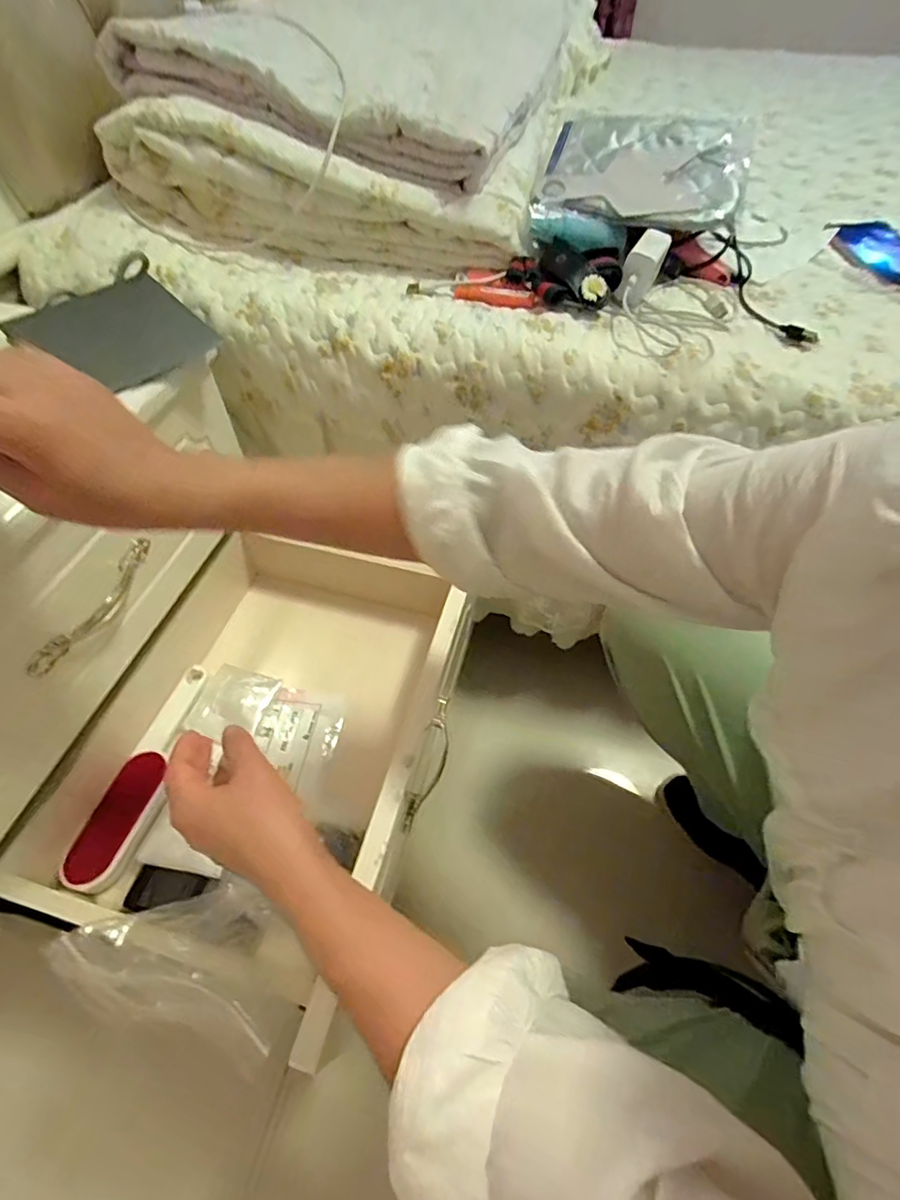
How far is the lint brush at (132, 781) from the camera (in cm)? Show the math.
Edge pixels: (206, 673), (68, 890)
Physical span across the view: about 27.1 cm
Span in the image = sqrt((206 - 68)^2 + (890 - 673)^2) = 257 px
Focal length: about 520 px
Distance from the camera = focal length * physical span / span in the image = 520 * 27.1 / 257 = 54.8 cm
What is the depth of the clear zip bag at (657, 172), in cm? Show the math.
Edge pixels: (547, 163), (747, 182)
Physical span across the view: about 21.8 cm
Span in the image = sqrt((747 - 547)^2 + (182 - 163)^2) = 201 px
Distance from the camera = focal length * physical span / span in the image = 520 * 21.8 / 201 = 56.4 cm
